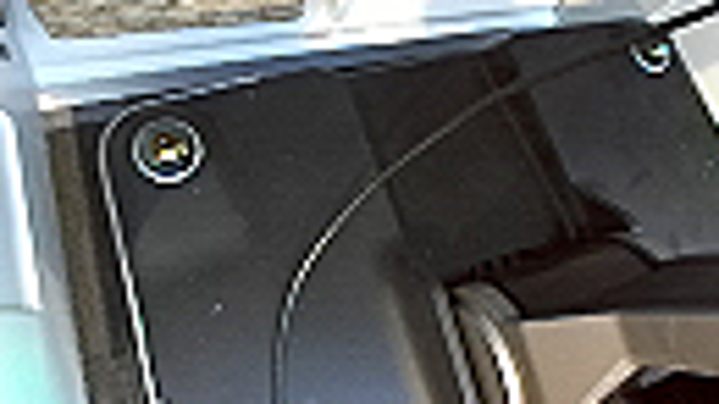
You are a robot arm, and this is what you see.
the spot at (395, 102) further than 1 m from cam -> No.
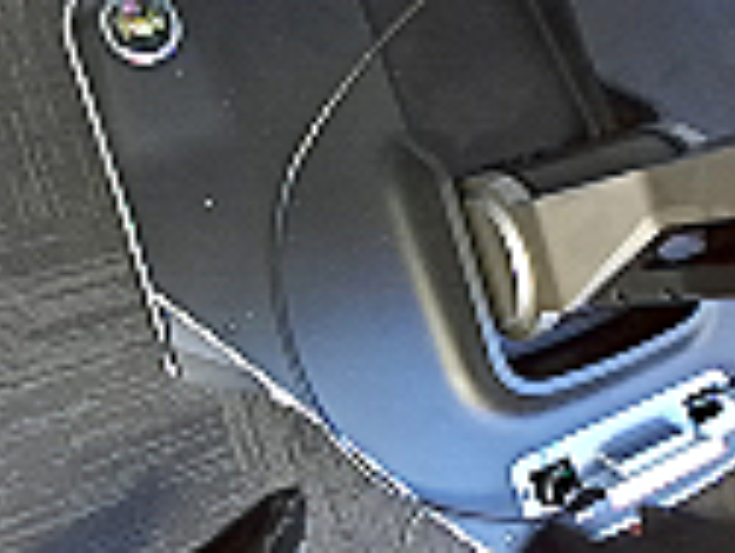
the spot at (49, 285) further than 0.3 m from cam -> Yes.
